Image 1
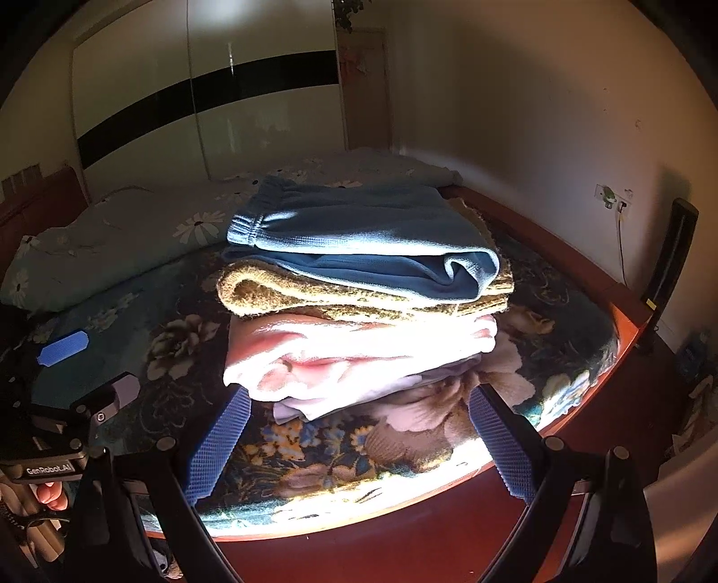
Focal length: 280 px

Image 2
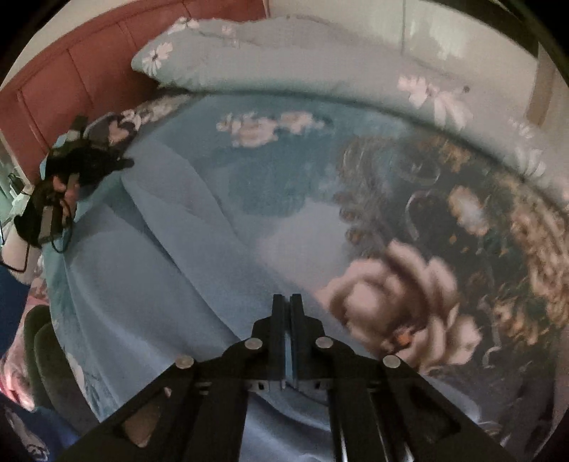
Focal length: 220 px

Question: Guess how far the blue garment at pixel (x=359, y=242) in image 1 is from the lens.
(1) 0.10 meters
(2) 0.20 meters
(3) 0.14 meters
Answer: 2

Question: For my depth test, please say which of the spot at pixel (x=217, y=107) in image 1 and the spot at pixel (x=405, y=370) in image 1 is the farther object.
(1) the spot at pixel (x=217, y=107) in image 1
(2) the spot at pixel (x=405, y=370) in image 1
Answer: 1

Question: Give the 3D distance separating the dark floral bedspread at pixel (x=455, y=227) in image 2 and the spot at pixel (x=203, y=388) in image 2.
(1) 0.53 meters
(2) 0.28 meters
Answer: 2

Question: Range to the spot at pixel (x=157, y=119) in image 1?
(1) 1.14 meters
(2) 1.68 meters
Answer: 1

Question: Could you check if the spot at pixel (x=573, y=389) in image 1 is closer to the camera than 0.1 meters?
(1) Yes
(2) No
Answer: 2

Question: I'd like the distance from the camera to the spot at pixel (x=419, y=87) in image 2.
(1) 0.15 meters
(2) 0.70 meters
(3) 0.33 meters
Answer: 3

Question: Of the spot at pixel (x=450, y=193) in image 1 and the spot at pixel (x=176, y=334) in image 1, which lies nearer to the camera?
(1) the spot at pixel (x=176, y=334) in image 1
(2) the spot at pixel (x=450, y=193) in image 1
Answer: 1

